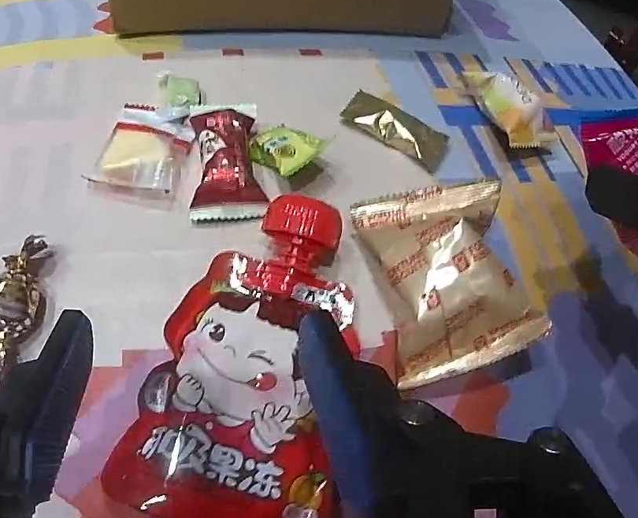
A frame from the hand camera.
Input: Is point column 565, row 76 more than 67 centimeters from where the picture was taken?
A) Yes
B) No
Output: B) No
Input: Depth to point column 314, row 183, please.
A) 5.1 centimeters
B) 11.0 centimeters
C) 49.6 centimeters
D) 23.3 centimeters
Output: D) 23.3 centimeters
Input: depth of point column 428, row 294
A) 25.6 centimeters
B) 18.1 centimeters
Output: B) 18.1 centimeters
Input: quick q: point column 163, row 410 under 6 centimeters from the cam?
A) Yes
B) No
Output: B) No
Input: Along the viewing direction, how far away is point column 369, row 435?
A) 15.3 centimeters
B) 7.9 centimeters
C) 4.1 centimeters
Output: B) 7.9 centimeters
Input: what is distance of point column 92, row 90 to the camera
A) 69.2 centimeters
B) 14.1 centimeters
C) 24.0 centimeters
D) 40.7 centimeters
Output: C) 24.0 centimeters
